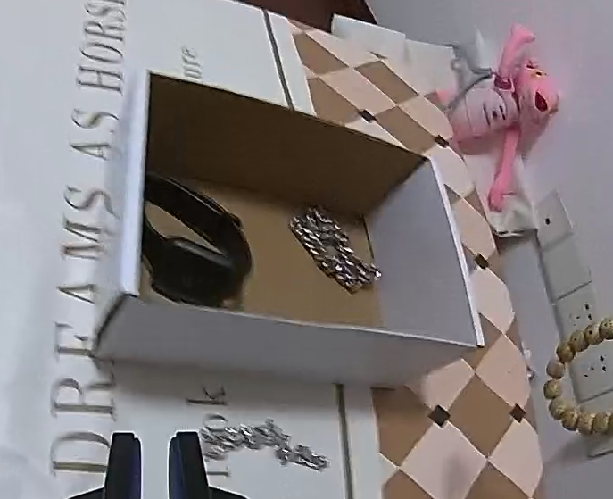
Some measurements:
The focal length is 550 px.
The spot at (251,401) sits 26.2 centimeters from the camera.
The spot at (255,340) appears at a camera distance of 22.3 centimeters.
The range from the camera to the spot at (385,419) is 30.1 centimeters.
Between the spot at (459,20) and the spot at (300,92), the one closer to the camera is the spot at (300,92).
